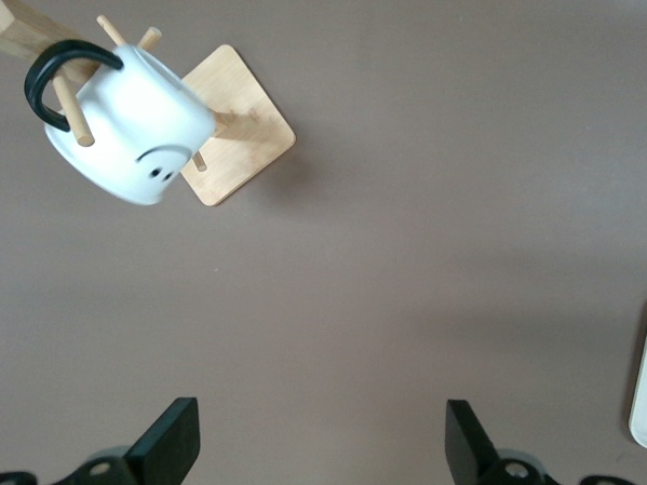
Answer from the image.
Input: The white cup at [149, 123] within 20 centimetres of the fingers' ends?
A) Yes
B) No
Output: B)
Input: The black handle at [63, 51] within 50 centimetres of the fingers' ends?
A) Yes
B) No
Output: A)
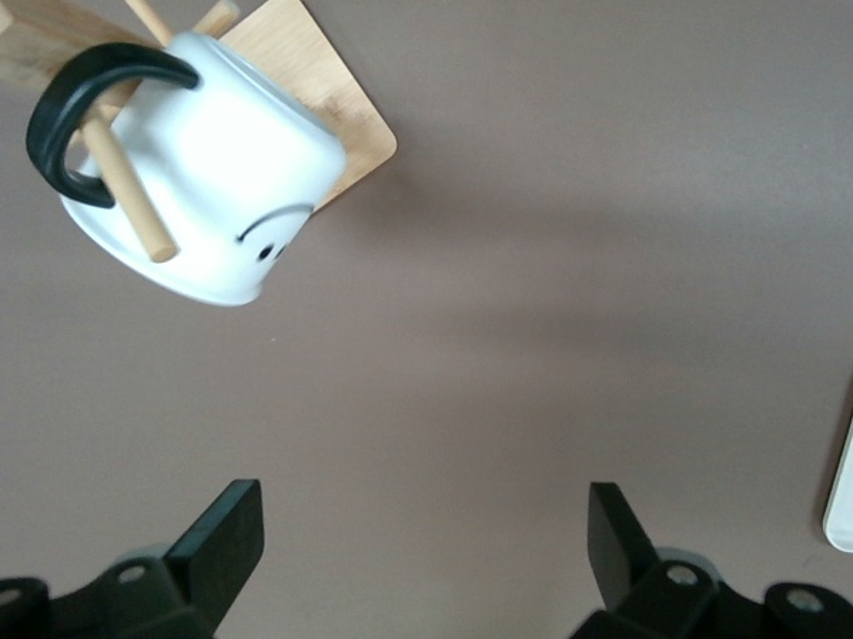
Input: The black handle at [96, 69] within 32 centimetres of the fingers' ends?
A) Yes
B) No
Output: A)
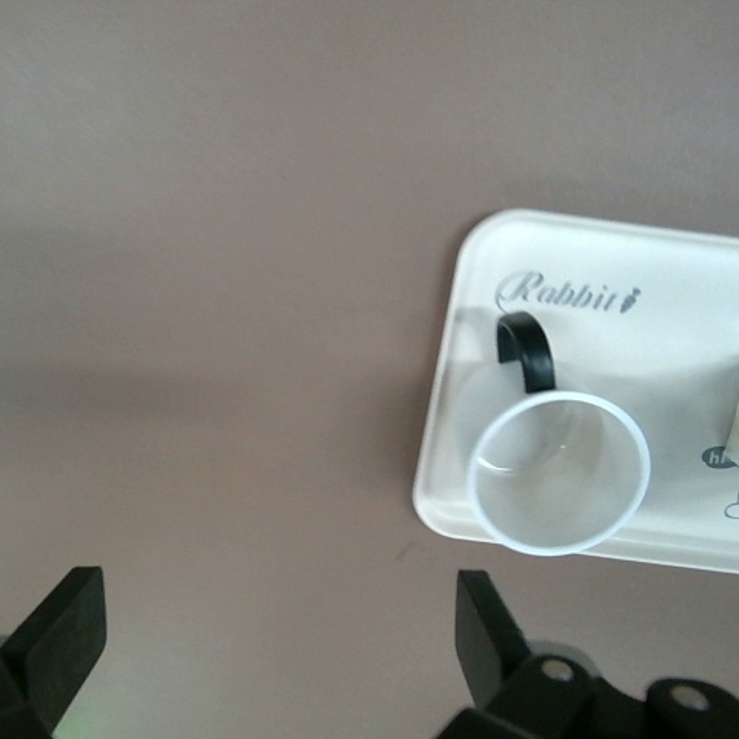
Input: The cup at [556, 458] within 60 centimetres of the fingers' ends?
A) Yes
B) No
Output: A)
